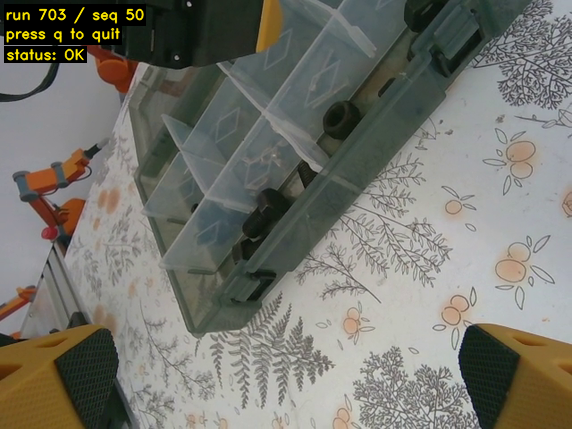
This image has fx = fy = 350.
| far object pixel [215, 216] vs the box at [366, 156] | Pixel [215, 216]. |
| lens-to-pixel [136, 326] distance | 391 mm. |
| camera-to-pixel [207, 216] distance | 265 mm. |
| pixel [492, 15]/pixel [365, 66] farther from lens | Pixel [365, 66]. |
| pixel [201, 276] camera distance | 296 mm. |
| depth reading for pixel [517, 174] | 178 mm. |
